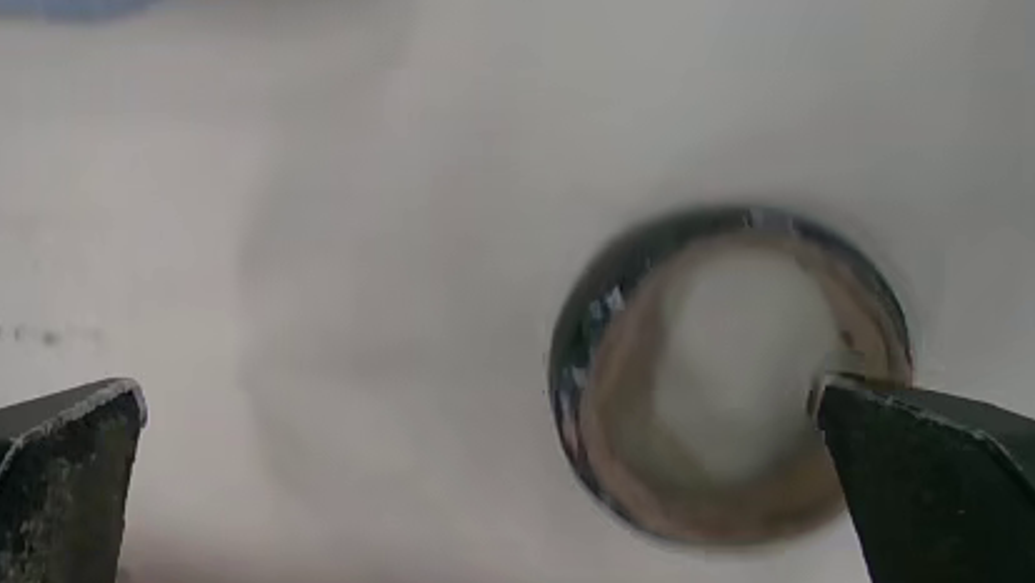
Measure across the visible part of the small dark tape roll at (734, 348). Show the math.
Actual size ≈ 4.1 cm
Edges: (635, 530), (806, 218)
Size in pixels = √((806 − 635)² + (530 − 218)²) = 356 px
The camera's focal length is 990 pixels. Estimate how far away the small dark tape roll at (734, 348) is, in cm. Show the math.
Depth = focal length × actual size / size in pixels = 990 × 4.1 / 356 = 11.4 cm
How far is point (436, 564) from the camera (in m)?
0.123
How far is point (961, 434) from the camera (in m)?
0.076
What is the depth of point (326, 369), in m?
0.115
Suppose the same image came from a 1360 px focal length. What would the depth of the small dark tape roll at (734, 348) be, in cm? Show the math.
Depth = focal length × actual size / size in pixels = 1360 × 4.1 / 356 = 15.7 cm
